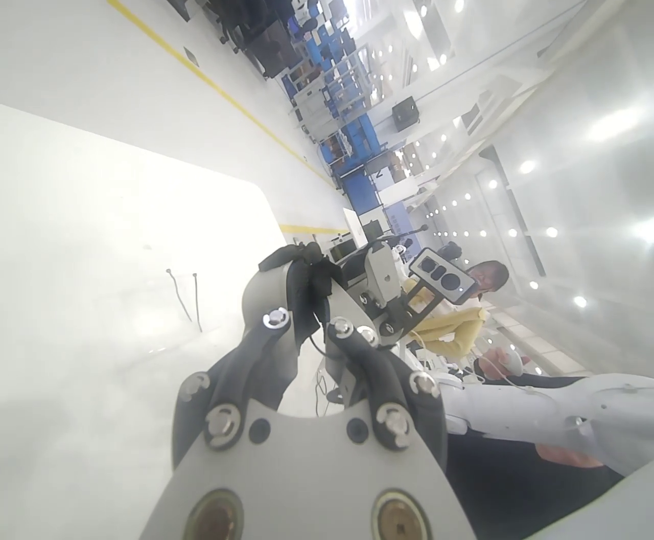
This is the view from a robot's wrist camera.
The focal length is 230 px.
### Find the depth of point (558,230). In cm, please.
722.6 cm

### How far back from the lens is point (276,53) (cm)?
363.9 cm

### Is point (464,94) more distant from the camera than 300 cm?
yes

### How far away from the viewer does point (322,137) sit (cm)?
535.4 cm

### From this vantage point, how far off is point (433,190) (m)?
8.652 m

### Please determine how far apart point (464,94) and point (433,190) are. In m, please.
3.267 m

